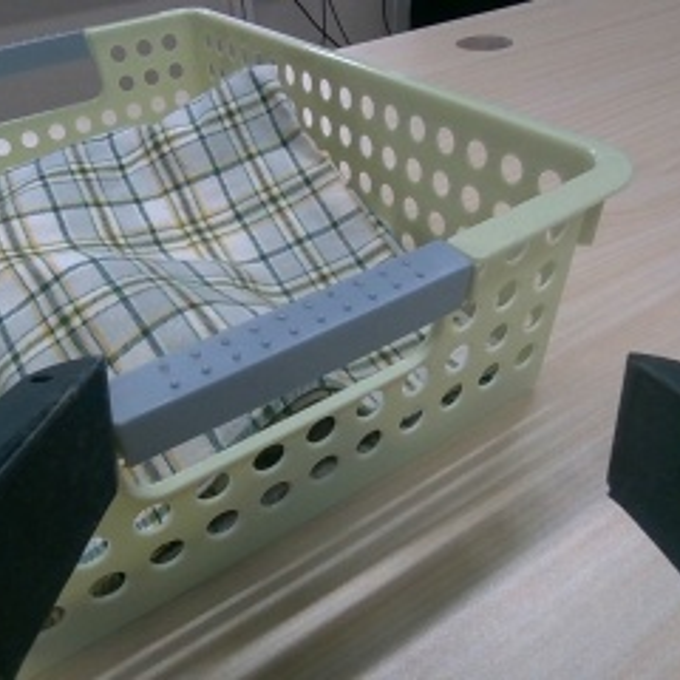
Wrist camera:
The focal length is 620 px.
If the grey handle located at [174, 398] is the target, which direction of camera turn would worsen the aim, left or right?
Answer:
right
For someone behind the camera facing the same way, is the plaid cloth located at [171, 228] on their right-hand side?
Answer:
no
